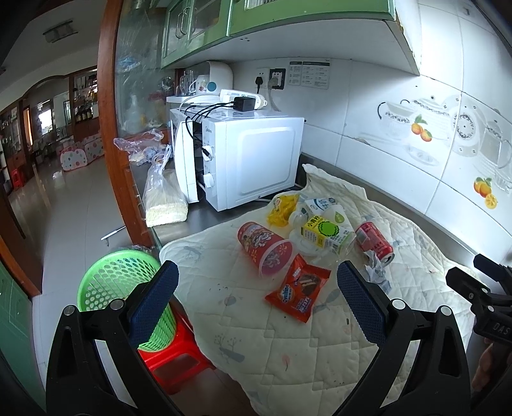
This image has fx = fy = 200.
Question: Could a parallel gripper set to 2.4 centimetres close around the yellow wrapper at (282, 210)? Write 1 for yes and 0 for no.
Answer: 0

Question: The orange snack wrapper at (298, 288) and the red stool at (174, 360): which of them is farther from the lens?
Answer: the red stool

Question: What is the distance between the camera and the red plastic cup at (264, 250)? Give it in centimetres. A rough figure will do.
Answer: 34 centimetres

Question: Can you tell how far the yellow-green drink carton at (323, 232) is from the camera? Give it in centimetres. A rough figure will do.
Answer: 40 centimetres

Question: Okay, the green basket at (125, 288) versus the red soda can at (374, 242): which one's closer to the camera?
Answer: the red soda can

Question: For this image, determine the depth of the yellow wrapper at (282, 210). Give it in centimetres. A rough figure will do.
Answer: 48 centimetres

